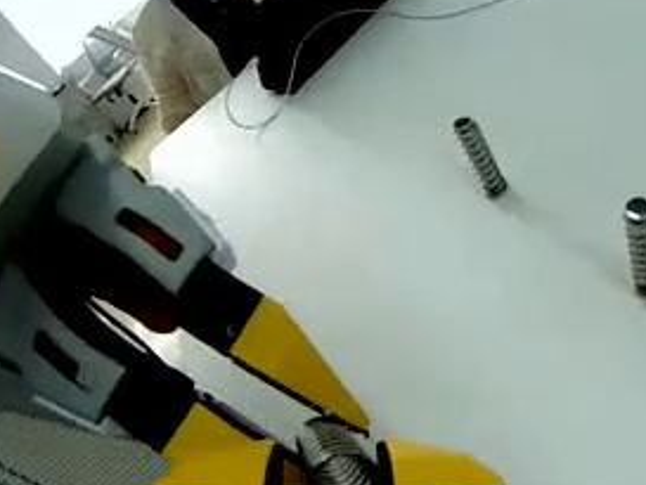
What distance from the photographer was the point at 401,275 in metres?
0.305

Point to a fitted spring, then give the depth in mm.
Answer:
[476, 159], 281 mm

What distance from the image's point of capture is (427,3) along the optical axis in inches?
21.86

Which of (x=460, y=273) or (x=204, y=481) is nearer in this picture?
(x=204, y=481)

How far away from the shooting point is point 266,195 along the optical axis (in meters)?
0.466

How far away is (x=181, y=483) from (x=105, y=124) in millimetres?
4506

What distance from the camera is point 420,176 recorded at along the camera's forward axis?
0.355 metres

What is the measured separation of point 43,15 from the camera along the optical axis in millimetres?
3480

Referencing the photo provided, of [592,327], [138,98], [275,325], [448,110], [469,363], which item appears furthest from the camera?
[138,98]

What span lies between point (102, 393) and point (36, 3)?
454.6cm

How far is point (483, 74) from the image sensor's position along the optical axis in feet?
1.282

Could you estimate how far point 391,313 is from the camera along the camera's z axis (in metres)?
0.290

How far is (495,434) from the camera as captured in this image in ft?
0.679

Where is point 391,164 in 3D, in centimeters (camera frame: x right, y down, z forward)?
(5.4, -6.1, 38.5)

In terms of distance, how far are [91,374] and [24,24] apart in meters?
4.585

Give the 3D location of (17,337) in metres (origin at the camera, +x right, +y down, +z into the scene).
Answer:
(-0.097, 0.032, 0.136)

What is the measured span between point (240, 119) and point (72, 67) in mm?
3985

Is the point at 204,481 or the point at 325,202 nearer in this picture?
the point at 204,481
